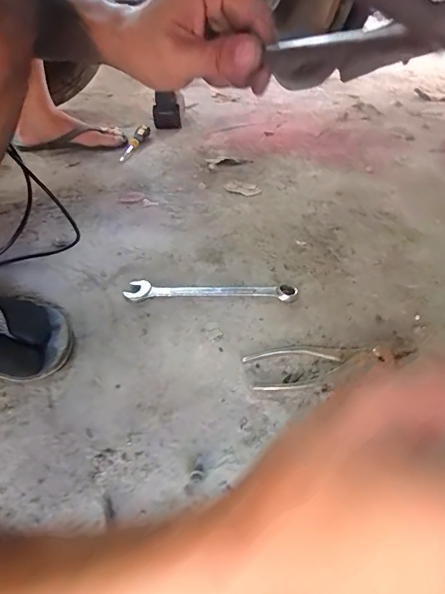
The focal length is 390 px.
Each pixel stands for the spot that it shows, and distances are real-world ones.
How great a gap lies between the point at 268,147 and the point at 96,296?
2.143 ft

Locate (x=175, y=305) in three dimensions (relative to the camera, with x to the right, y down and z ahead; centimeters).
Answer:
(-6.3, 1.1, 51.7)

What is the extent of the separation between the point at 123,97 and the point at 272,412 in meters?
1.383

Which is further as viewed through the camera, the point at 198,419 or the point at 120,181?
the point at 120,181

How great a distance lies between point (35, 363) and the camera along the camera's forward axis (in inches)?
17.02

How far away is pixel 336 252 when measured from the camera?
1.999 feet

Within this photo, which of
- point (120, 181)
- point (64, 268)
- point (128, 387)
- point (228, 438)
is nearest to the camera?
point (228, 438)

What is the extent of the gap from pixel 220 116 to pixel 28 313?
0.951 m

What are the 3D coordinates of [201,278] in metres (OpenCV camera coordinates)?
(-0.031, -0.026, 0.562)

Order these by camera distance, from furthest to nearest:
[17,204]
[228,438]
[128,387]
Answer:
[17,204] → [128,387] → [228,438]

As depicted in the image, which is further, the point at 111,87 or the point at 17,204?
the point at 111,87

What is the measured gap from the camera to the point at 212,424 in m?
0.383

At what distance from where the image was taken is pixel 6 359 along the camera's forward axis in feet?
1.411

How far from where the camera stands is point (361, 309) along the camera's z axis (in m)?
0.511

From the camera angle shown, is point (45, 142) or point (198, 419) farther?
point (45, 142)

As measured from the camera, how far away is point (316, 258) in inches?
23.46

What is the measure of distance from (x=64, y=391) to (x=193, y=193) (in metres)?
0.488

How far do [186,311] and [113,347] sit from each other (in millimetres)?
104

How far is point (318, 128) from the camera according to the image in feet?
3.566

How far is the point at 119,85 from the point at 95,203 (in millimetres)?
933

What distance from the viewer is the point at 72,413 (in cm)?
39.4

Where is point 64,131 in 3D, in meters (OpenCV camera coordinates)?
(-0.380, -0.399, 0.932)

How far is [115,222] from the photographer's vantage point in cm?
66.9
